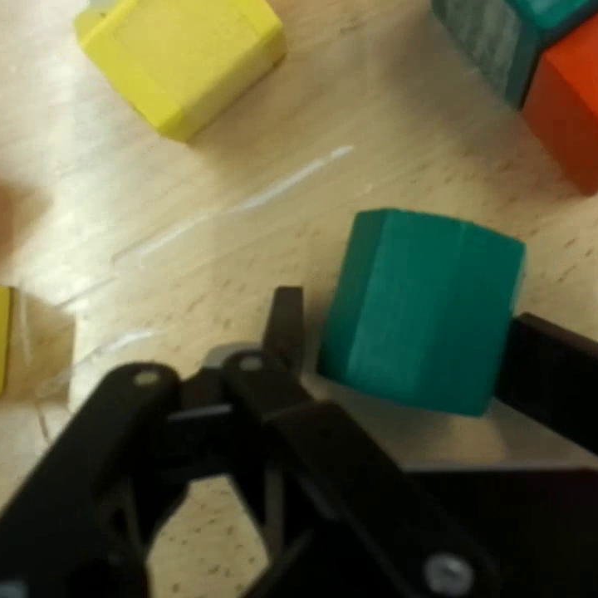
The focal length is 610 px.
Input: Please say which way the green block at (420, 314) must be moved horizontally for it to be centred in this photo. Format: JSON
Output: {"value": "left"}
Input: Is the green block at (420, 314) narrow enough for the robot's fingers, which open to 30 mm? Format: JSON
Output: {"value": false}
